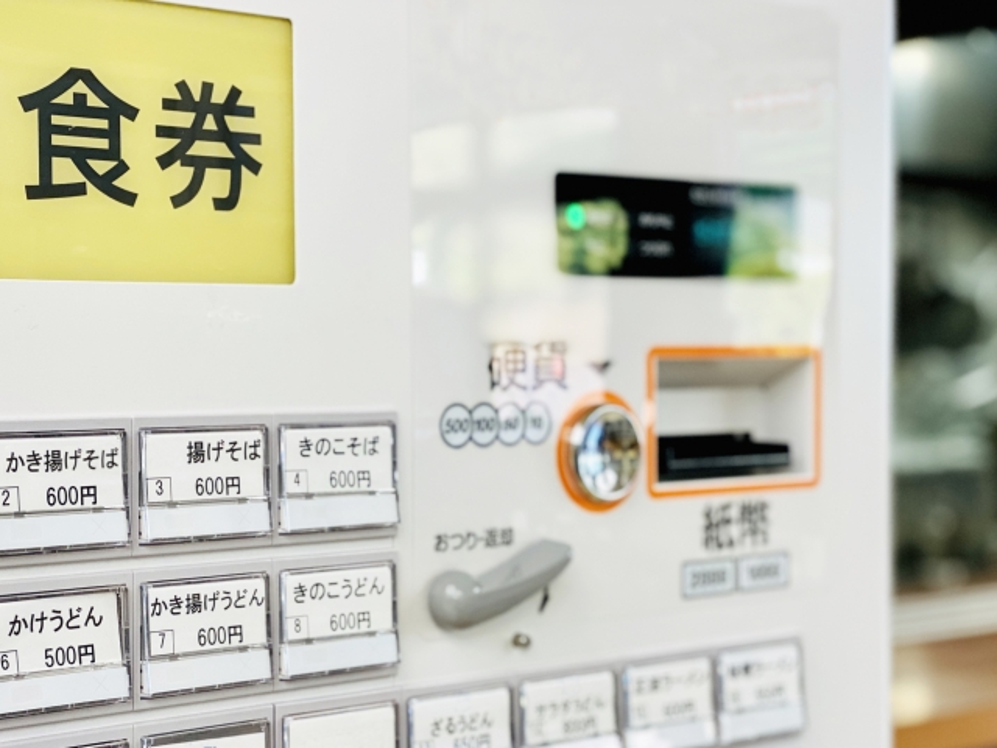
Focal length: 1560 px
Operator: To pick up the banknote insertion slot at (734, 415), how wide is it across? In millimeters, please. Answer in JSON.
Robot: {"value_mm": 78}
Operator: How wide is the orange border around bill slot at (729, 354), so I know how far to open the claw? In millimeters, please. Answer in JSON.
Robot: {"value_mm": 83}
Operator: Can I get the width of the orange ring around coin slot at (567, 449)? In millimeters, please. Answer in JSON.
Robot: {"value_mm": 51}
